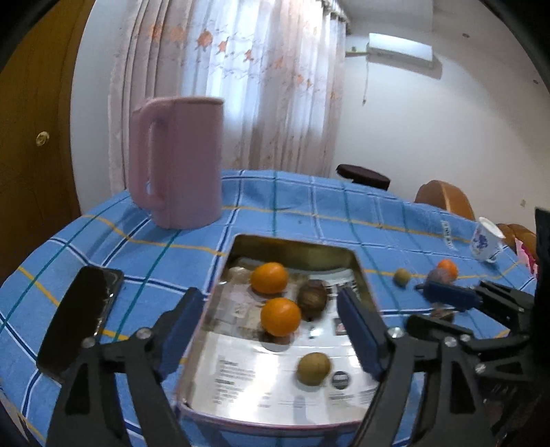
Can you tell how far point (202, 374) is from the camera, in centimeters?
The camera is 13.6 cm from point (202, 374).

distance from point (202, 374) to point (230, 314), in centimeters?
Around 7.1 cm, point to point.

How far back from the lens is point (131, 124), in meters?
That's 0.196 m.

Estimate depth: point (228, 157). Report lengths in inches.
46.8 in.

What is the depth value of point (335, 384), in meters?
About 0.139 m from the camera.

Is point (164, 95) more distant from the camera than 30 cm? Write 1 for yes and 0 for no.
1

